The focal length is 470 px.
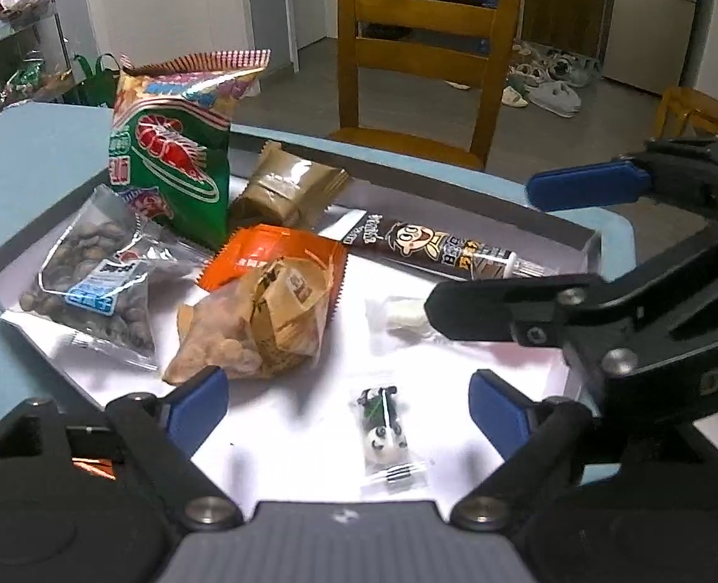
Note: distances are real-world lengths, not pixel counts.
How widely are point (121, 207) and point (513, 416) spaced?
0.731ft

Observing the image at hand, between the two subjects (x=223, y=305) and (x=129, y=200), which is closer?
(x=223, y=305)

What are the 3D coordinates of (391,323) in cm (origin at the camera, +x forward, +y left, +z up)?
(21.9, -1.6, -1.5)

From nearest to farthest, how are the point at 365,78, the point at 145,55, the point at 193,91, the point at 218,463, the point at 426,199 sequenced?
the point at 218,463
the point at 193,91
the point at 426,199
the point at 145,55
the point at 365,78

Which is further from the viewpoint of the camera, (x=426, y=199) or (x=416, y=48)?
(x=416, y=48)

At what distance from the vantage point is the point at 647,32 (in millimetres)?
2275

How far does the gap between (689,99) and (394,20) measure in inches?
51.10

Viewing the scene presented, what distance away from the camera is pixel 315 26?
2.874 m

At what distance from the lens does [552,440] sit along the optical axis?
8.5 centimetres

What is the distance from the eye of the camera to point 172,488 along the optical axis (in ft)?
0.222

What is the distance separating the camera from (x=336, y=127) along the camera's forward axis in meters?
1.997

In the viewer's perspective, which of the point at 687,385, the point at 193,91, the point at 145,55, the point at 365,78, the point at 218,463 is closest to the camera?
the point at 687,385

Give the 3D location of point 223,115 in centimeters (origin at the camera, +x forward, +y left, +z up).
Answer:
(23.2, 7.4, 9.6)

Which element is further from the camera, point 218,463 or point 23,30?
point 23,30

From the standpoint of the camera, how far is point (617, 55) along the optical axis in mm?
2485

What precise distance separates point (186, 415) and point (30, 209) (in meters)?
0.315

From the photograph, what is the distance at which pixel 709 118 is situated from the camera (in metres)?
1.262

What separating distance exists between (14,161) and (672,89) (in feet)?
6.757

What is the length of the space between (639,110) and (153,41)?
8.878 feet

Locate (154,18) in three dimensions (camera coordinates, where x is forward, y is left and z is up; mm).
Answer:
(1626, 897, 1191)

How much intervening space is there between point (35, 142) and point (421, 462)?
0.502 meters

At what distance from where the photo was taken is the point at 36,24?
1009 millimetres

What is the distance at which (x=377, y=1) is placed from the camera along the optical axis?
883 millimetres
